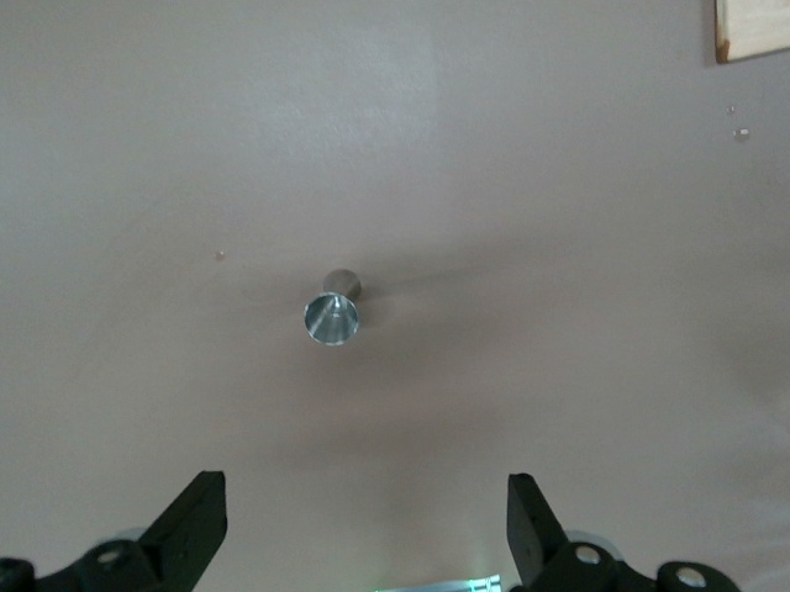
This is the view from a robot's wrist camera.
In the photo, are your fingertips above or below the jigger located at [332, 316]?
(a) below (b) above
(a) below
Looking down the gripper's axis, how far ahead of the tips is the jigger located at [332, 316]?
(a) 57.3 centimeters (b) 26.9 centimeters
(b) 26.9 centimeters
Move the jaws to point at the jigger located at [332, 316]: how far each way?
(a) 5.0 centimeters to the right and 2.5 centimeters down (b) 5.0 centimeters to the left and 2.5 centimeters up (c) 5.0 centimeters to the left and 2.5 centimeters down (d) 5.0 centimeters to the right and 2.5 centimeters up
(b) 5.0 centimeters to the left and 2.5 centimeters up
